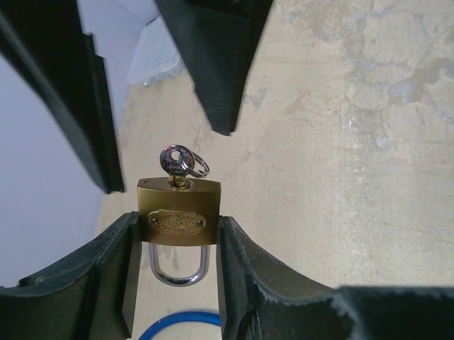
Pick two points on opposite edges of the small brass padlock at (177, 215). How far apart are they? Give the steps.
True size ≈ 3.5 cm
Edge pixels: (139, 215), (218, 215)
Apparent size = 218 - 139 = 79 px
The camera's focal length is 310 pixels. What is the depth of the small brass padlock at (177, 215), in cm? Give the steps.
Depth = focal length * true size / apparent size = 310 * 3.5 / 79 = 13.7 cm
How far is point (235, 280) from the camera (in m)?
0.08
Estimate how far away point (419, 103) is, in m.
0.24
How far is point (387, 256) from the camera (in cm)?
22.7
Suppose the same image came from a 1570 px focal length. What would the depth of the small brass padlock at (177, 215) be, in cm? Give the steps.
Depth = focal length * true size / apparent size = 1570 * 3.5 / 79 = 69.6 cm
